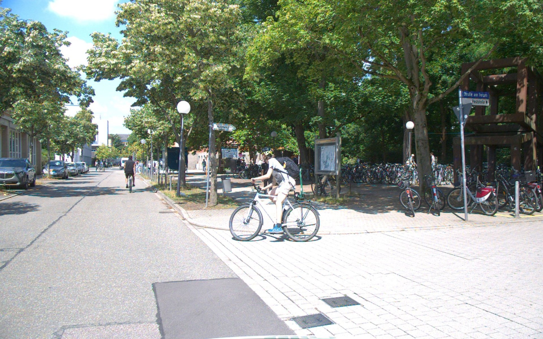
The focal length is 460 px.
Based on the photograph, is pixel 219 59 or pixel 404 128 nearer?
pixel 219 59

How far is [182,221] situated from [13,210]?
660 centimetres

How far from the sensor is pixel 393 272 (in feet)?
21.0

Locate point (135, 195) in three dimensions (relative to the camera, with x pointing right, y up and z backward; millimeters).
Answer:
(-6719, -1313, -21897)

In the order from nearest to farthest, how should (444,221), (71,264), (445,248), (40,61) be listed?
1. (71,264)
2. (445,248)
3. (444,221)
4. (40,61)

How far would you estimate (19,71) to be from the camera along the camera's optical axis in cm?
1726

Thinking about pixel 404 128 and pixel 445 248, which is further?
pixel 404 128

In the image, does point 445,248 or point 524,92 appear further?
point 524,92

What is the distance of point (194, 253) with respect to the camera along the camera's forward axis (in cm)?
782

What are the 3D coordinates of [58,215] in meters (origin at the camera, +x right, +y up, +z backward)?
(-6.29, -1.34, -13.20)

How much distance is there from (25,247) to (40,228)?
103 inches

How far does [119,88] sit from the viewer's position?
24.4 metres

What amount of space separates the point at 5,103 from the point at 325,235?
16.4 metres

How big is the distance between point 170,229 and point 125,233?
113 centimetres

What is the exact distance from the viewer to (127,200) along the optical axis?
61.3ft

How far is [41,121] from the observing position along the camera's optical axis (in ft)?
97.9

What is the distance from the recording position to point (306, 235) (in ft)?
28.7

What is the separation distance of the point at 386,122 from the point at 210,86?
3685 centimetres

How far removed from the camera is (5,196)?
67.0 feet

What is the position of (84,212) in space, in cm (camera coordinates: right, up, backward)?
(-586, -134, -1394)

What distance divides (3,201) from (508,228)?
60.6 feet

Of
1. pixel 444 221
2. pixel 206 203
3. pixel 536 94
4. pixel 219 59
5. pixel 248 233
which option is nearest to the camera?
pixel 248 233

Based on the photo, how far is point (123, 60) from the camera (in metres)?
20.5
